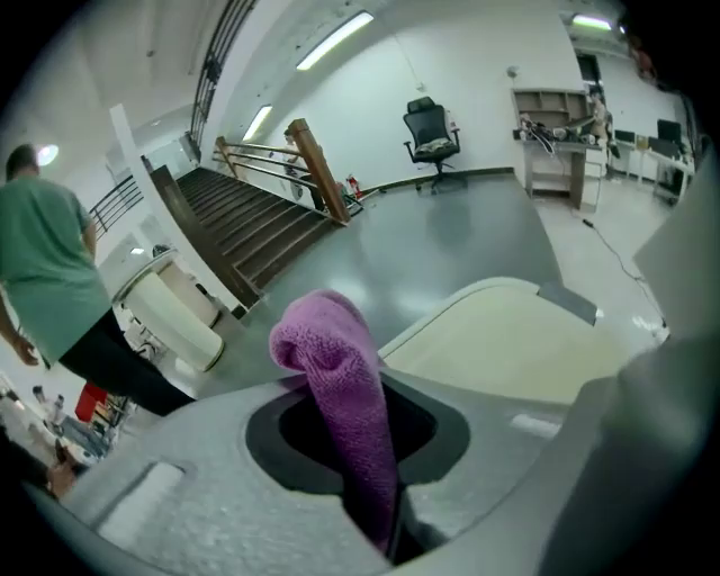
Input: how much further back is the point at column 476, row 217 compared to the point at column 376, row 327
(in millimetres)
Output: 320
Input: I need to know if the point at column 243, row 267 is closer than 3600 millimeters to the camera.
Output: yes
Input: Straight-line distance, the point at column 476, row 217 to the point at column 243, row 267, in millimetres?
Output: 2062
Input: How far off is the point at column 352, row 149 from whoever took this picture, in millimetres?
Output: 2372
